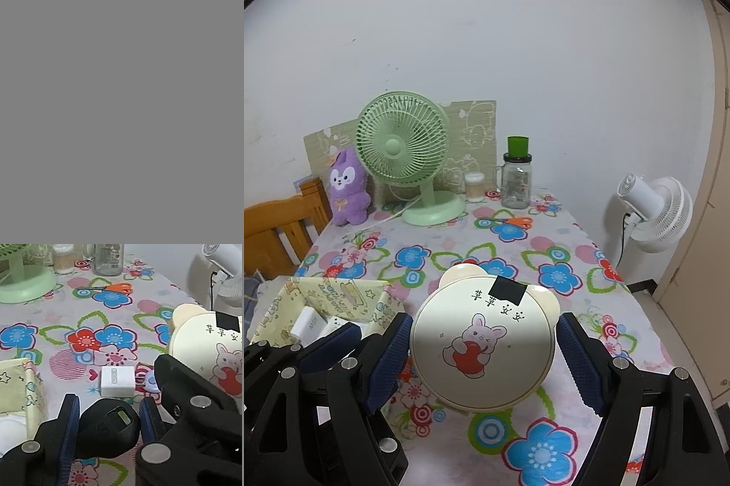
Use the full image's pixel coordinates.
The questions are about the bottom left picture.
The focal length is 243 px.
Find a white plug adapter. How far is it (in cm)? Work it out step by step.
Pixel: (116, 381)
Endpoints: (99, 383), (136, 383)
Apparent size = 136 - 99 = 37 px
Physical size ≈ 4.7 cm
Depth = focal length × physical size / apparent size = 243 × 4.7 / 37 = 30.9 cm
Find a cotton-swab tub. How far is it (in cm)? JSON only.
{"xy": [63, 258], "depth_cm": 59.5}
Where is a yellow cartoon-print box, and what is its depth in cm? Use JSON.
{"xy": [9, 379], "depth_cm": 24.3}
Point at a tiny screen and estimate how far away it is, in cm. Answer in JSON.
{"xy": [110, 431], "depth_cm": 10.4}
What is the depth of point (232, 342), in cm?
12.8
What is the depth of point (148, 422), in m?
0.098
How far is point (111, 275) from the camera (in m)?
0.604
